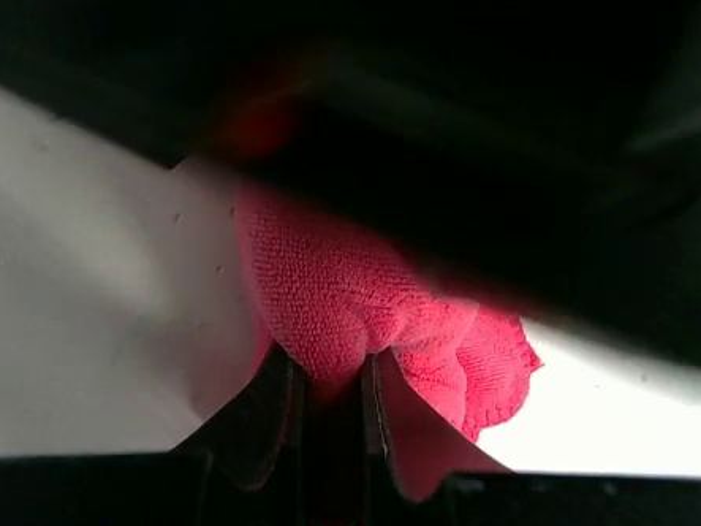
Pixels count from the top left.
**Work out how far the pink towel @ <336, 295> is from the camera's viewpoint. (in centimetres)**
11 centimetres

